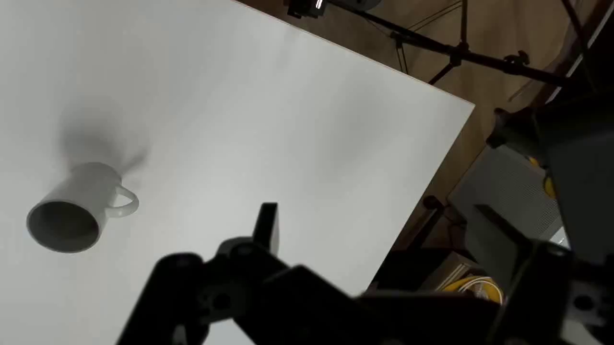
The distance from the surface at (48, 200) to the surface at (205, 304) is 17.4 inches.
From the surface at (153, 145) to the surface at (453, 83) it is 56.5 inches.
The estimated depth of the surface at (48, 200) from the camera is 17.4 inches.
The surface at (453, 83) lies at roughly 63.3 inches from the camera.
The distance separating the surface at (436, 99) and the surface at (45, 191) is roughly 26.5 inches.
The z-distance from the camera to the surface at (45, 191) is 22.0 inches.
In this image, the depth of the surface at (153, 145) is roughly 22.1 inches.
